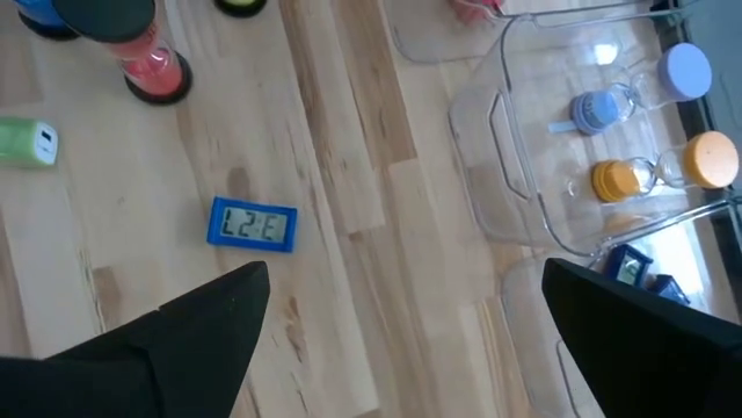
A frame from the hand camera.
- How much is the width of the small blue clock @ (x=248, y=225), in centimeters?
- 3.4 cm
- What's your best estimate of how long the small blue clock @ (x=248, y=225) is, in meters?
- 0.061 m
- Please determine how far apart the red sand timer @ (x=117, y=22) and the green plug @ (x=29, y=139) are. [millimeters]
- 114 mm
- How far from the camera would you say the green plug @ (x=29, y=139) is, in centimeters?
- 24.1 cm
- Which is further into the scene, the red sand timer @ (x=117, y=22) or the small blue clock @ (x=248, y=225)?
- the small blue clock
